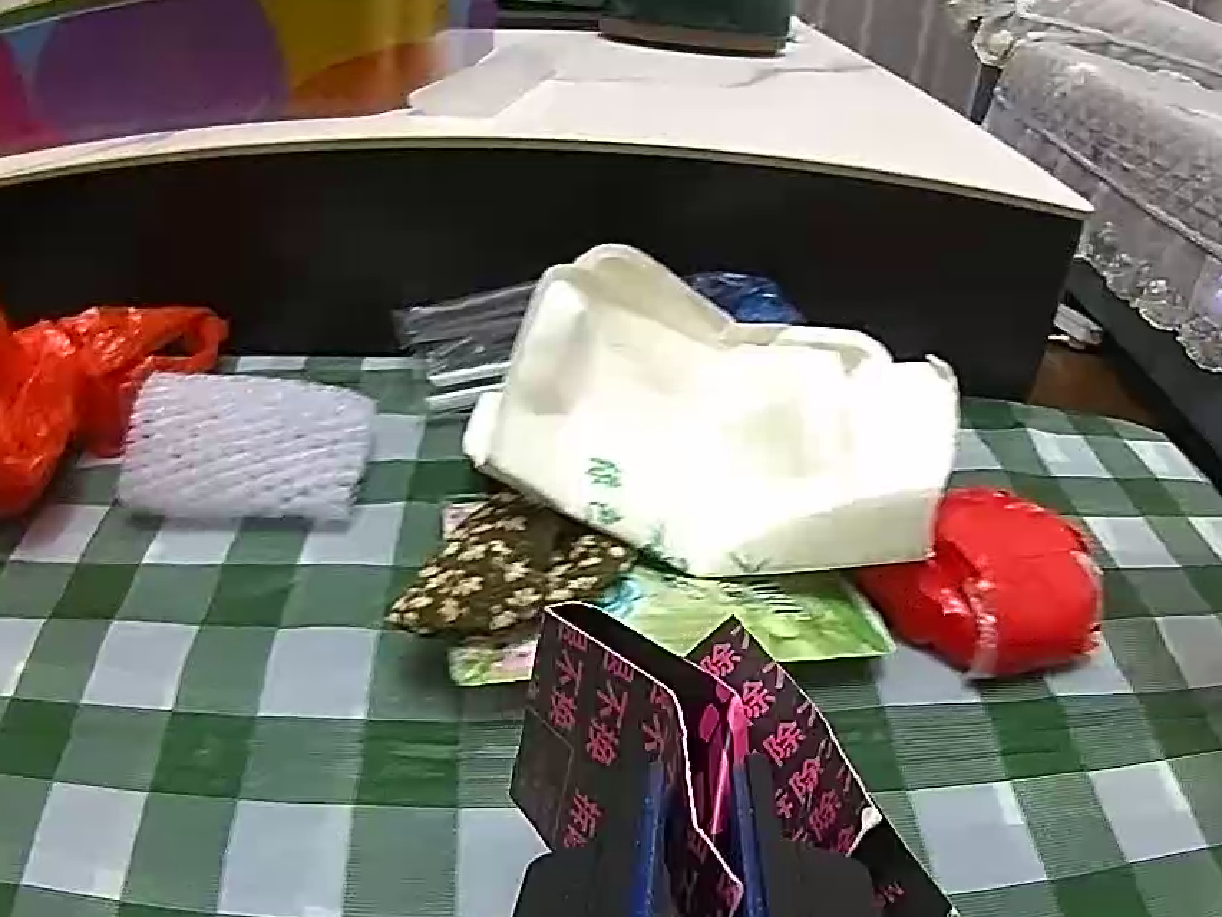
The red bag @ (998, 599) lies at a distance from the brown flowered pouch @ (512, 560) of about 13.7 centimetres.
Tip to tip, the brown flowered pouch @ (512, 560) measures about 5.7 centimetres.
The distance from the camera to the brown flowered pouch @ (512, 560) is 22.6 centimetres.
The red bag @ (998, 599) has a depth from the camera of 24.5 centimetres.
